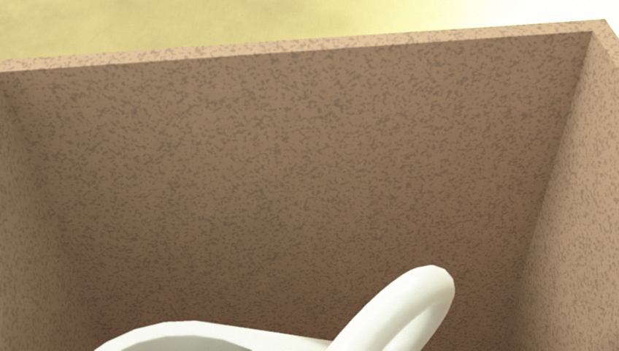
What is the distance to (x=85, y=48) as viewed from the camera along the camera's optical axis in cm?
61.9

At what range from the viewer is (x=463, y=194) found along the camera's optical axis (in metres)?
0.28

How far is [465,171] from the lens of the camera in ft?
0.89

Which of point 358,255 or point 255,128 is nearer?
point 255,128

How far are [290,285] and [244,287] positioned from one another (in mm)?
19

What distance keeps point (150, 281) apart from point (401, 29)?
396 mm

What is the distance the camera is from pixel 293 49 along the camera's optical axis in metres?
0.23

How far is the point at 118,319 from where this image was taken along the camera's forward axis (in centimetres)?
31.7

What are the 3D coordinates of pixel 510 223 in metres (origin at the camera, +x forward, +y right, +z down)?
(0.296, 0.081, 0.019)

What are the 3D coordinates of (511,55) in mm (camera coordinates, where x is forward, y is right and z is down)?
(237, 65, -39)

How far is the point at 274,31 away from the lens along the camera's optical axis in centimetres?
63.2

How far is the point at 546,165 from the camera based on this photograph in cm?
27.4

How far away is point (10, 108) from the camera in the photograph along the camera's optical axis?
0.767ft

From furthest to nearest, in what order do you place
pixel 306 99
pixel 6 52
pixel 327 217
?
pixel 6 52 → pixel 327 217 → pixel 306 99

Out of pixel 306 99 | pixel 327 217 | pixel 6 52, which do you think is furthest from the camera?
pixel 6 52

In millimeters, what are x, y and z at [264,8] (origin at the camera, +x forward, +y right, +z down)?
(658, -40, -150)

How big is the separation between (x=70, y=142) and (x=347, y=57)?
97mm

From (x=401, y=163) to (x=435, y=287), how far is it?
9.4 centimetres

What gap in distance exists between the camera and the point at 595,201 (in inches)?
9.50

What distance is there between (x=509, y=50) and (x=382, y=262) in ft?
0.36

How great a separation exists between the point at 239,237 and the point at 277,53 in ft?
0.29

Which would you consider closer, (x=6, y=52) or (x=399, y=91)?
(x=399, y=91)
